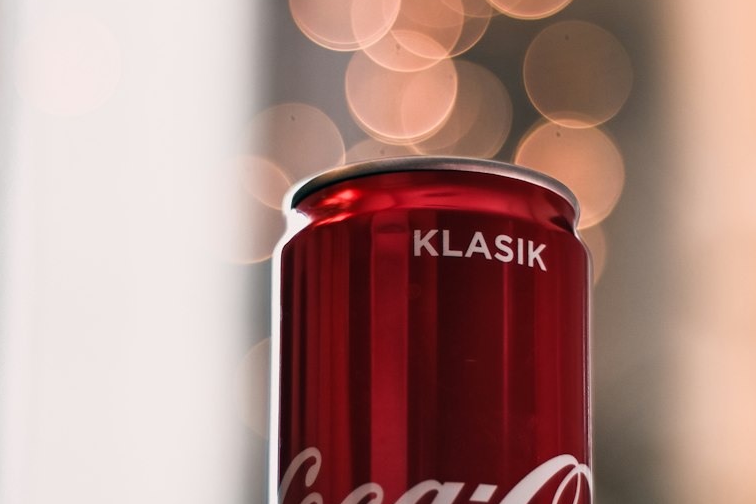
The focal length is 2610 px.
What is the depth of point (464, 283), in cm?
47.0
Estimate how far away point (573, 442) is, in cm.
48.2
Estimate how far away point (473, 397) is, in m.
0.47
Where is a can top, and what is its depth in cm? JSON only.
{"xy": [433, 165], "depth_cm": 47.4}
